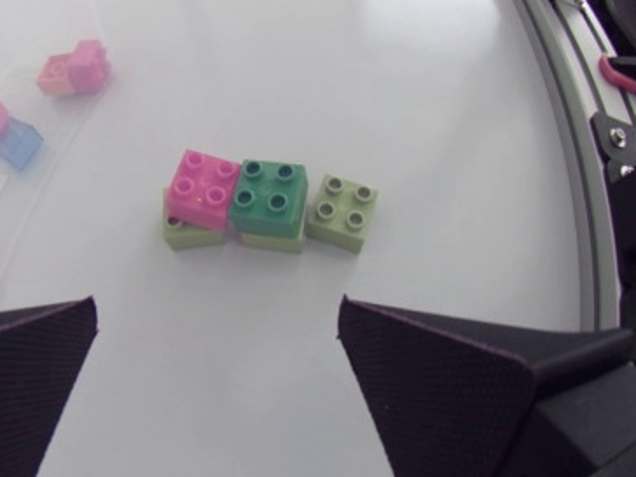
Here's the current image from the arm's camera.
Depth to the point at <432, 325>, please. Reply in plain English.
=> Approximately 71 mm.
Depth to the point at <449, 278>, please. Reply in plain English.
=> Approximately 215 mm.
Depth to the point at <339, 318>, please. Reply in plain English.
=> Approximately 110 mm.
